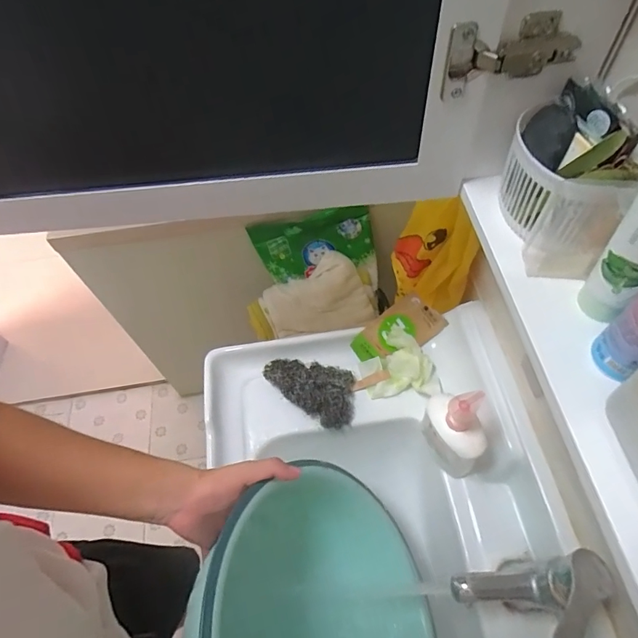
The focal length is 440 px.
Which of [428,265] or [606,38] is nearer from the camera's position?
[606,38]

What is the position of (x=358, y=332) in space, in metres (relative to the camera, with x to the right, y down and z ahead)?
(0.066, 0.023, 0.747)

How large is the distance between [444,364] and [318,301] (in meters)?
0.333

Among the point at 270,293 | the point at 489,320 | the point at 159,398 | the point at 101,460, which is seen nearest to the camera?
the point at 101,460

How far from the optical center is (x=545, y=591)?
0.470 m

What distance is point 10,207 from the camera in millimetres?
460

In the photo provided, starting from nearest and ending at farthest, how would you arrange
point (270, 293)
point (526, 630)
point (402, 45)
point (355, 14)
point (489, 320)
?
point (355, 14) → point (402, 45) → point (526, 630) → point (489, 320) → point (270, 293)

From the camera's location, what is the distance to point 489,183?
45.9 centimetres

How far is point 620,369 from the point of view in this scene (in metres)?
0.335

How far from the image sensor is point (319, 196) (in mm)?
479

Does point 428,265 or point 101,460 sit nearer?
point 101,460

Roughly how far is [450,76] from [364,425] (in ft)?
1.695

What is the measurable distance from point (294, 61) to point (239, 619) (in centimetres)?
56.8

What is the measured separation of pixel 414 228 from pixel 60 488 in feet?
2.075

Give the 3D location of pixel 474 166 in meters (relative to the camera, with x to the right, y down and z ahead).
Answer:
(0.161, -0.157, 0.454)

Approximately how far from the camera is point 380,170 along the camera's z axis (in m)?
0.448

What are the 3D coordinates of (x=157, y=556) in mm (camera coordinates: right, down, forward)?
(-279, 411, 760)

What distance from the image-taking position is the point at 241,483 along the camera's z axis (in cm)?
47.0

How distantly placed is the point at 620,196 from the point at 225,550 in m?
0.450

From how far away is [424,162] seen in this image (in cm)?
44.5

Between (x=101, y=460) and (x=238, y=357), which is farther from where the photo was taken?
(x=238, y=357)

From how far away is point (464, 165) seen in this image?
0.452 meters

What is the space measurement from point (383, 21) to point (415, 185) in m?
0.183
